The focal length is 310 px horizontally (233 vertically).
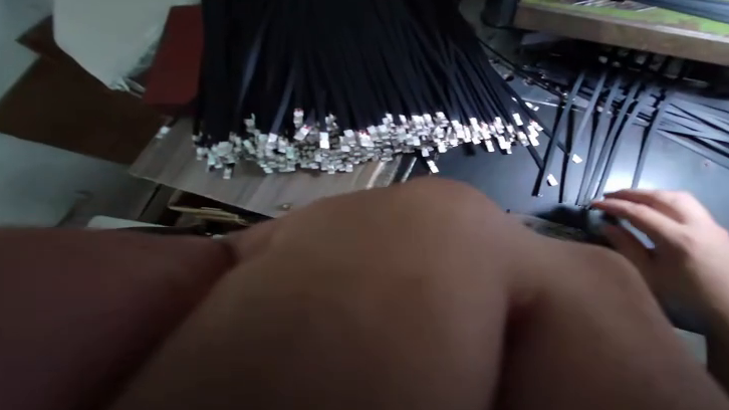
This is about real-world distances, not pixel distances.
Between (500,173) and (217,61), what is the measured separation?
0.319 meters

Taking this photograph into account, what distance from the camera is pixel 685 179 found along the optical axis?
26.1 cm

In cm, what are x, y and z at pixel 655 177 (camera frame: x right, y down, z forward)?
(30.6, -3.8, 27.0)

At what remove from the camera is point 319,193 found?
0.357 m

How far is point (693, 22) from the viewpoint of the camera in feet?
0.578

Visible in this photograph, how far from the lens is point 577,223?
282 millimetres

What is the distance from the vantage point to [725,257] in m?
0.159

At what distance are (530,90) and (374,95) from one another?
19.0 cm

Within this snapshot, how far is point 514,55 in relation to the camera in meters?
0.334

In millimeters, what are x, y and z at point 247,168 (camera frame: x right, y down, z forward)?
(-123, -55, 386)

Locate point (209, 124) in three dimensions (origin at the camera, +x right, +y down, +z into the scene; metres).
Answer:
(-0.145, -0.106, 0.345)

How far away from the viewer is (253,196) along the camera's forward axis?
37.8 cm

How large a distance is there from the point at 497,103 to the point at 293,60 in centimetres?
20.2

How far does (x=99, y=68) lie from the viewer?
664 mm

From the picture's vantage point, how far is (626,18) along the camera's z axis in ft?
0.624
